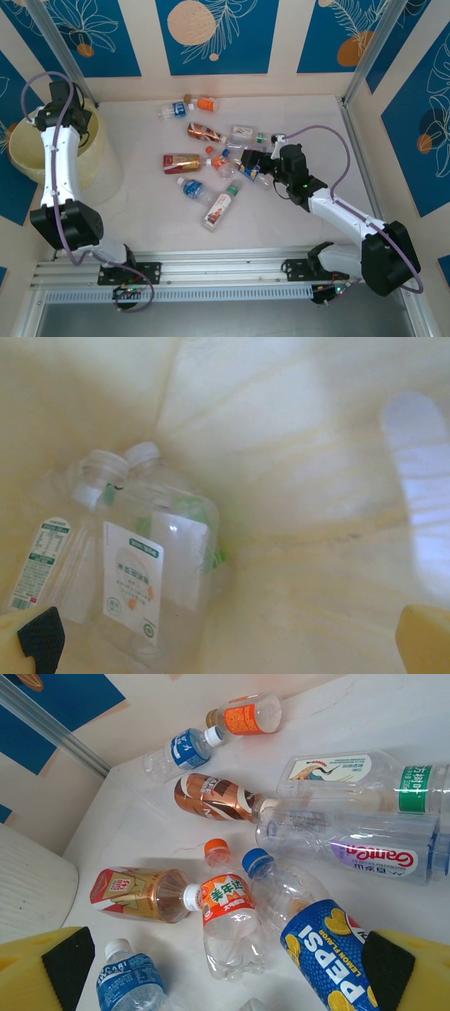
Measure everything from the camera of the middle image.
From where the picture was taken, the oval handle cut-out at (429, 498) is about 14 cm away.
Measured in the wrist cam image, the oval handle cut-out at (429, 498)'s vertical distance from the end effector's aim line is 1 cm up.
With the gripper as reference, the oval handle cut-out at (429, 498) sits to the right.
